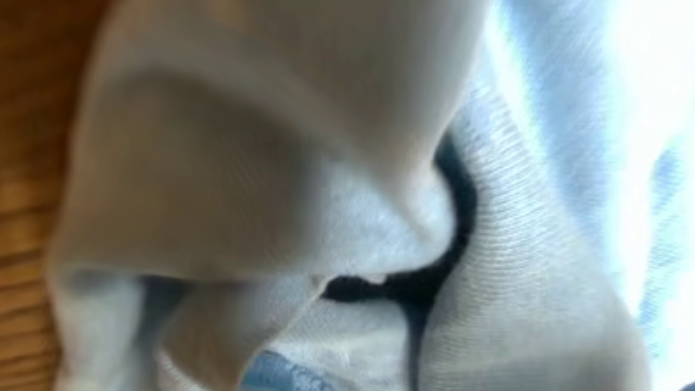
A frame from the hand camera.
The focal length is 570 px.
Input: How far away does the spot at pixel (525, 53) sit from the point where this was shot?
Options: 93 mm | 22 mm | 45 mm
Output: 93 mm
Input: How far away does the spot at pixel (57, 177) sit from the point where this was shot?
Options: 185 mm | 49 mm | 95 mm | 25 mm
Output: 95 mm
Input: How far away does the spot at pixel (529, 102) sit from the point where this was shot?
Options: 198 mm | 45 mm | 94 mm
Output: 94 mm
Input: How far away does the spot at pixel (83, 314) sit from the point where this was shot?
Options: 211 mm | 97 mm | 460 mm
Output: 97 mm
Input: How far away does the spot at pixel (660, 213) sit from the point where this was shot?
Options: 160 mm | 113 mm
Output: 113 mm
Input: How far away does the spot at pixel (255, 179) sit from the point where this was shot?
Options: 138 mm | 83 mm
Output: 83 mm
